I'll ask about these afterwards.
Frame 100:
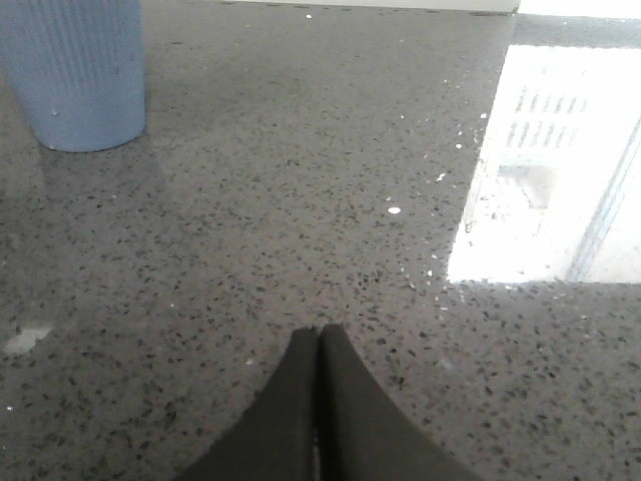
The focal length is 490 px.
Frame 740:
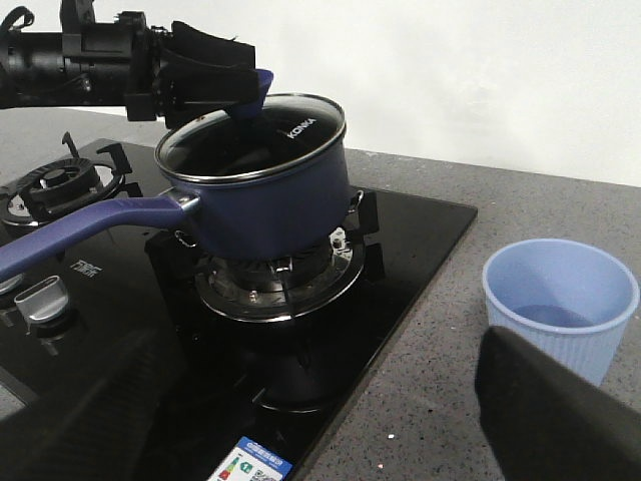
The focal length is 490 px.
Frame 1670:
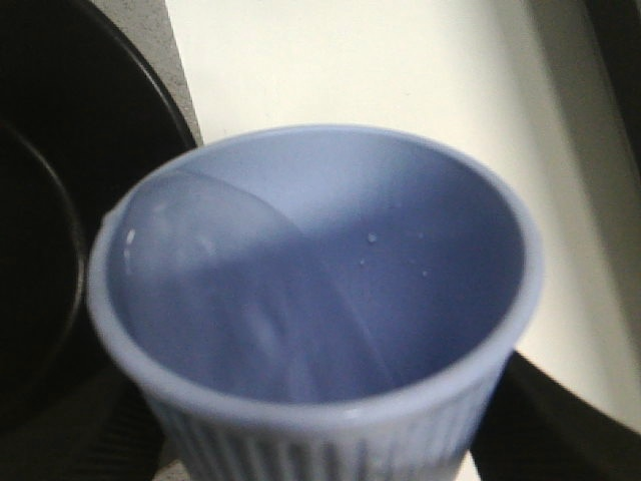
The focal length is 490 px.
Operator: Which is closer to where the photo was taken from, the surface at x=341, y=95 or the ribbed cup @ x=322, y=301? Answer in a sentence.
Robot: It looks like the ribbed cup @ x=322, y=301 is nearer.
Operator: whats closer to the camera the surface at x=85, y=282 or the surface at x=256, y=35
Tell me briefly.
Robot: Closer: the surface at x=85, y=282
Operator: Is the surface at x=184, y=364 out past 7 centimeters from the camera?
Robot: Yes.
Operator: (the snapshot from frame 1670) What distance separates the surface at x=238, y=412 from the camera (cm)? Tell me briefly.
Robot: Roughly 6.2 centimeters from the viewpoint.
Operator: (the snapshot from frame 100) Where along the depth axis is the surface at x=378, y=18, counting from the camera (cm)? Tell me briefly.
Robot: Depth: 51.1 centimeters.
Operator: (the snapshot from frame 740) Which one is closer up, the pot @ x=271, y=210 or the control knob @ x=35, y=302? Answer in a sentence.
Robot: It looks like the pot is nearer.
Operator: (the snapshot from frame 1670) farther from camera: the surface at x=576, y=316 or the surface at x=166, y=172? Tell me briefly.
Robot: Farther: the surface at x=576, y=316
